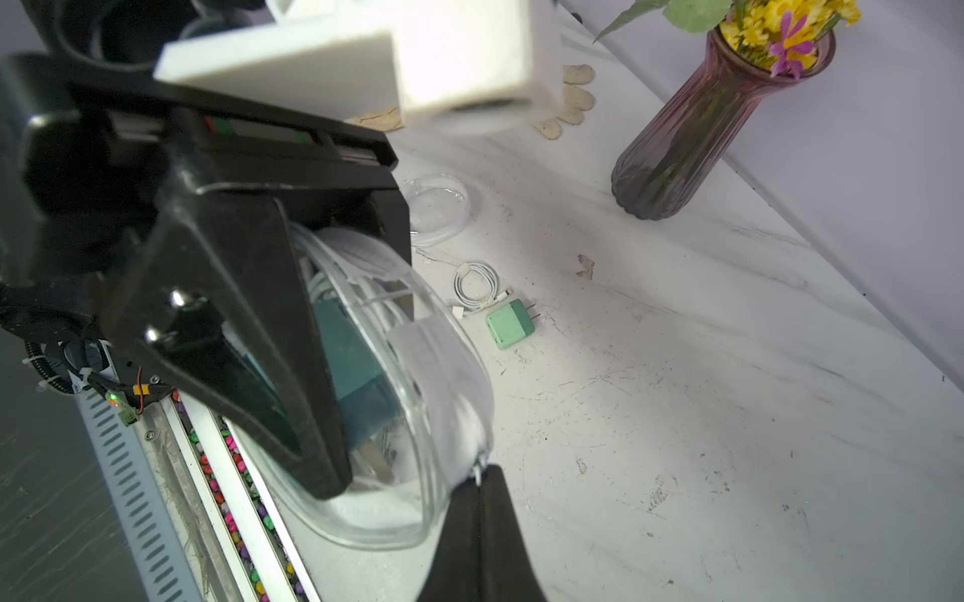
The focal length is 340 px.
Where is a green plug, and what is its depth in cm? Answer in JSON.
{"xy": [510, 322], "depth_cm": 38.8}
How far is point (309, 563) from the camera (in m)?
0.336
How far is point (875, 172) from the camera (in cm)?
39.7
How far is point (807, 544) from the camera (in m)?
0.358
